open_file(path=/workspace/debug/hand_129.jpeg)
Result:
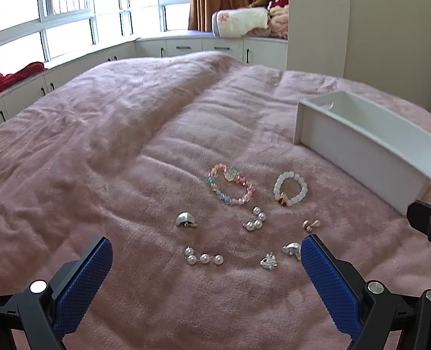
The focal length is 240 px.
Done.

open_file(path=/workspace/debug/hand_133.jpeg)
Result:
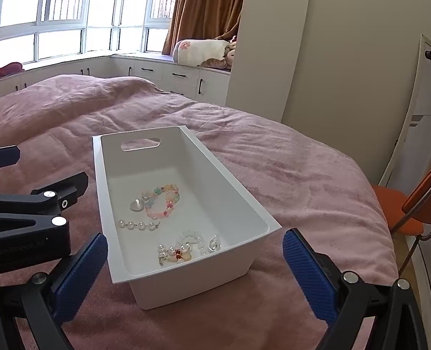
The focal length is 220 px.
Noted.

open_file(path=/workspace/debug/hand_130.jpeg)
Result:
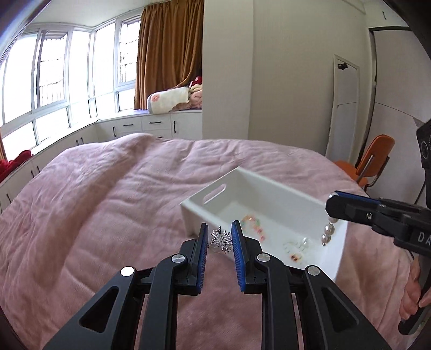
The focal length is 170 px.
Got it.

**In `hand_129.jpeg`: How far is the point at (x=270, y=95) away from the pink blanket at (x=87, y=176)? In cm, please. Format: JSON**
{"answer_cm": 55.5}

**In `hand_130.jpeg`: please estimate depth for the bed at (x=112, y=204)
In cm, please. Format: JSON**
{"answer_cm": 37.9}

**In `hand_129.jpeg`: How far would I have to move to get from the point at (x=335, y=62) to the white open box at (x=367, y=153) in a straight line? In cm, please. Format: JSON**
{"answer_cm": 121.1}

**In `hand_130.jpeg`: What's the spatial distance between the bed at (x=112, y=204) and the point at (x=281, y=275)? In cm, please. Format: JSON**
{"answer_cm": 44.2}

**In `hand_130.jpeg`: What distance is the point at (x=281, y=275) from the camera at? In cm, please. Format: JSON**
{"answer_cm": 6.3}

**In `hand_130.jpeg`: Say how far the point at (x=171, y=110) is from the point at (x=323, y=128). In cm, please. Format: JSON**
{"answer_cm": 152.5}

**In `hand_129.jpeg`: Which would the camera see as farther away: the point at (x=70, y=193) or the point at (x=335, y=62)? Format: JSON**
{"answer": "point at (x=335, y=62)"}

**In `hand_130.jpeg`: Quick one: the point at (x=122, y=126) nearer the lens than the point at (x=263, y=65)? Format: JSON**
{"answer": false}

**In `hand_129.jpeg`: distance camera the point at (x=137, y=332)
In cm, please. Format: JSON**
{"answer_cm": 20.0}

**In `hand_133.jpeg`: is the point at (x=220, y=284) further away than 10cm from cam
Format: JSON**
{"answer": true}

